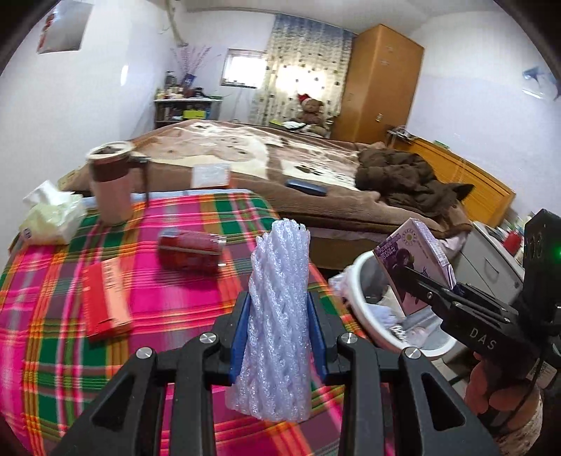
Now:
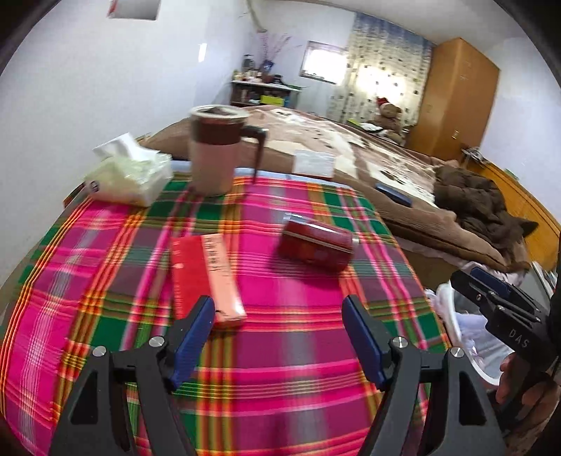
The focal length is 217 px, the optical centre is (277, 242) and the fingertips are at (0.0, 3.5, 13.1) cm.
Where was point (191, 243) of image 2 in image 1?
[95, 269]
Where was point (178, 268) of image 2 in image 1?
[86, 291]
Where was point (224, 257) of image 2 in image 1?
[117, 276]
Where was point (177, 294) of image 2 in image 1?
[86, 312]
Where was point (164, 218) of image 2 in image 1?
[80, 251]
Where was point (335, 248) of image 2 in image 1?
[203, 253]
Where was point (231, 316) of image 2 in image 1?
[119, 323]
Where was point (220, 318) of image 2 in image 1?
[112, 325]
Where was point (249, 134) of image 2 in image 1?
[135, 165]
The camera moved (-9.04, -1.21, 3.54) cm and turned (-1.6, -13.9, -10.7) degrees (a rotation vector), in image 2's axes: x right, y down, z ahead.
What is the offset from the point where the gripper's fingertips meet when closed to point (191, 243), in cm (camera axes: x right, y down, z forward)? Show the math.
Match in image 1: (95, 269)
Lens distortion: too large to triangulate
Depth: about 22.4 cm
Right of the camera: about -9.4 cm
Down from the camera: about 0.0 cm
From the fingertips = (right, down, depth) - fingertips = (-9.4, 0.0, 22.4) - (0.0, 3.5, 13.1) = (-9.4, -3.5, 9.3) cm
Between the fingers? no
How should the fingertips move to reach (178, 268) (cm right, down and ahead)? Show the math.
Match in image 1: (86, 291)
Lens distortion: too large to triangulate
Depth: about 19.6 cm
Right of the camera: about -9.7 cm
Down from the camera: about 2.5 cm
From the fingertips = (right, down, depth) - fingertips = (-9.7, 2.5, 19.6) - (0.0, 3.5, 13.1) = (-9.7, -1.0, 6.5) cm
Between the fingers? no
